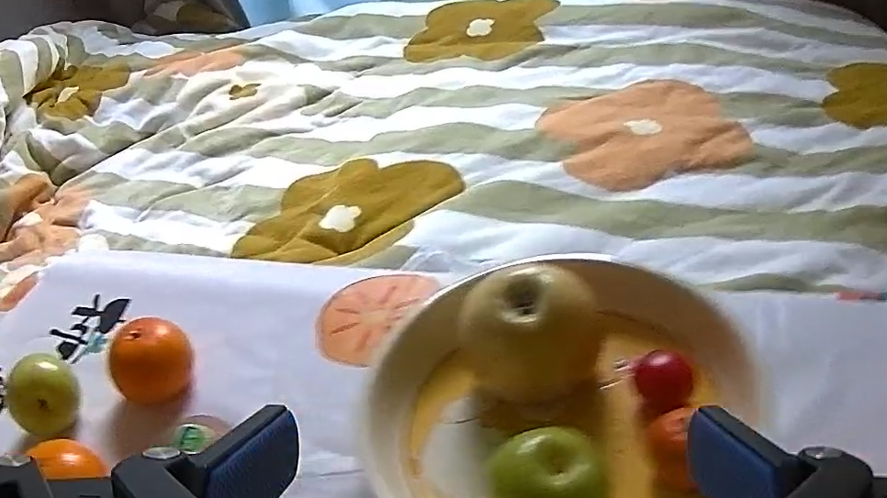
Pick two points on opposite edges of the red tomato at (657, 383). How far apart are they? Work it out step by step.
Actual size ≈ 2.9 cm
Opposite edges: (637, 391), (693, 370)
Apparent size = √((693 − 637)² + (391 − 370)²) = 60 px
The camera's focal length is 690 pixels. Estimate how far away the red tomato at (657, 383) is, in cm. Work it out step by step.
Depth = focal length × actual size / apparent size = 690 × 2.9 / 60 = 33.4 cm
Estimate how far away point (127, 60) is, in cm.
132.0
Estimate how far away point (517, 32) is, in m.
1.167
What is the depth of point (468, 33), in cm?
120.1
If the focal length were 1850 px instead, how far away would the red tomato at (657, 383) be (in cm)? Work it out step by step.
Depth = focal length × actual size / apparent size = 1850 × 2.9 / 60 = 89.4 cm
